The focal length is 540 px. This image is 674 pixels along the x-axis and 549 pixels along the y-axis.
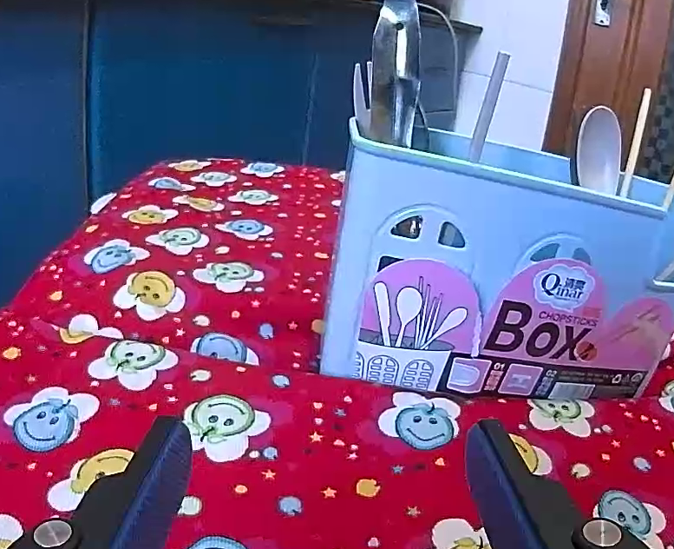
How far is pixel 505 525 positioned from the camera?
8.4 cm

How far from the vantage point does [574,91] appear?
1.355m

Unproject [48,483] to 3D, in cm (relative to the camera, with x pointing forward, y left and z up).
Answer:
(16.5, 10.6, -7.6)

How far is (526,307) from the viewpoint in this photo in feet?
0.741

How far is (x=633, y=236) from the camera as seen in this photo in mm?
212

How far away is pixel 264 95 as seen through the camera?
0.855 m

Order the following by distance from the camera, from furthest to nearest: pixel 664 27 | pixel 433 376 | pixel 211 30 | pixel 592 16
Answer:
pixel 592 16
pixel 664 27
pixel 211 30
pixel 433 376

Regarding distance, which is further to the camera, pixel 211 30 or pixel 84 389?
pixel 211 30

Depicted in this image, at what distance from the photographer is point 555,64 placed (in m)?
1.380

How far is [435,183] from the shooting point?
0.208m

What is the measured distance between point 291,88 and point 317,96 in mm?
84

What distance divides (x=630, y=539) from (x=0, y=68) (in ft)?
2.081

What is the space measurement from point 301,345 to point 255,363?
0.030 meters

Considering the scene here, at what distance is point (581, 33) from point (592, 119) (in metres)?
1.326

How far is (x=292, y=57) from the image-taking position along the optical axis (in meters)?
0.878

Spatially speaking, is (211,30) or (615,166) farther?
(211,30)

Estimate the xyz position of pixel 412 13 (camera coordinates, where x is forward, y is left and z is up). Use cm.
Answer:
(21.7, -3.3, 11.6)

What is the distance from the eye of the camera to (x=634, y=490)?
19.3cm

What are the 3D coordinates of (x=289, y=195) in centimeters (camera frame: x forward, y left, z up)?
(46.6, 4.2, 7.0)

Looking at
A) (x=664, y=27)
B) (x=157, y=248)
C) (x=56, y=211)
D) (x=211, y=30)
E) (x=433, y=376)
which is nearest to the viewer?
(x=433, y=376)

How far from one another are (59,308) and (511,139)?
1500 millimetres

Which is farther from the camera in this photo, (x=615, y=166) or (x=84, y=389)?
(x=615, y=166)

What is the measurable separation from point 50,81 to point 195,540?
1.855ft
